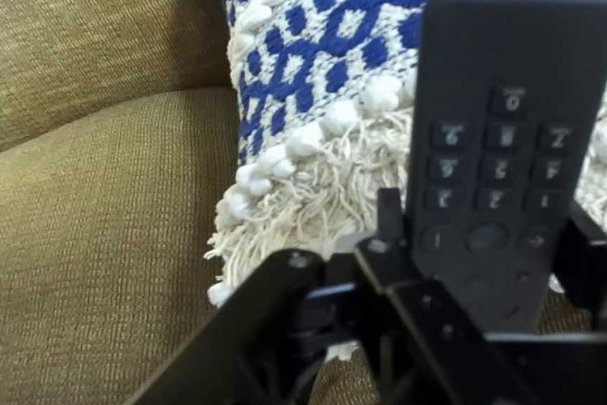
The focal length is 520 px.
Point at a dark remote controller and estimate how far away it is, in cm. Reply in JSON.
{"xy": [516, 53], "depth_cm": 11.9}
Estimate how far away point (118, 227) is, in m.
0.434
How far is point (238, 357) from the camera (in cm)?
8.8
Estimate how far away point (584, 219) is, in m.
0.142
